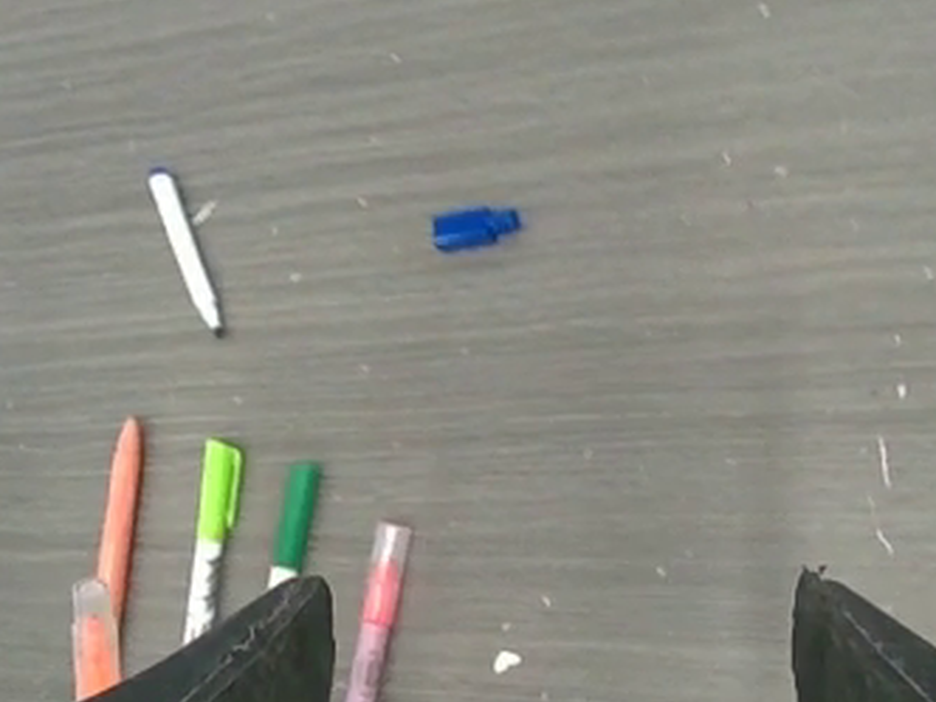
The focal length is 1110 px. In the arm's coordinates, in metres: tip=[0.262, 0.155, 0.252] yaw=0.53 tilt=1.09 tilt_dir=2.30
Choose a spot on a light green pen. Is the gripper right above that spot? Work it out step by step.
Light green pen: pixel (224, 463)
Going straight down, the gripper lands at: (815, 632)
Offset right in the image ≈ -0.235 m
Offset up in the image ≈ 0.069 m
Image right, in the arm's axes = (cos(yaw), sin(yaw)) = (cos(0.53), sin(0.53)) = (0.863, 0.506)
Image up, in the arm's axes = (-sin(yaw), cos(yaw)) = (-0.506, 0.863)
Move = offset right * image right + offset up * image up = -0.235 * (0.863, 0.506) + 0.069 * (-0.506, 0.863) = (-0.238, -0.059) m
New position = tip + move = (0.262, 0.155) + (-0.238, -0.059) = (0.024, 0.096) m
Distance to move = sqrt((-0.238)^2 + (-0.059)^2) = 0.245 m
Lined up (within 0.02 m)? 0.245 >= 0.02, so no
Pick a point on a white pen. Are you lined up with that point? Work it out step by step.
White pen: pixel (167, 195)
Going straight down, the gripper lands at: (815, 632)
Offset right in the image ≈ -0.272 m
Offset up in the image ≈ 0.191 m
Image right, in the arm's axes = (cos(yaw), sin(yaw)) = (cos(0.53), sin(0.53)) = (0.863, 0.506)
Image up, in the arm's axes = (-sin(yaw), cos(yaw)) = (-0.506, 0.863)
Move = offset right * image right + offset up * image up = -0.272 * (0.863, 0.506) + 0.191 * (-0.506, 0.863) = (-0.331, 0.027) m
New position = tip + move = (0.262, 0.155) + (-0.331, 0.027) = (-0.069, 0.182) m
Distance to move = sqrt((-0.331)^2 + 0.027^2) = 0.332 m
Lined up (within 0.02 m)? 0.332 >= 0.02, so no
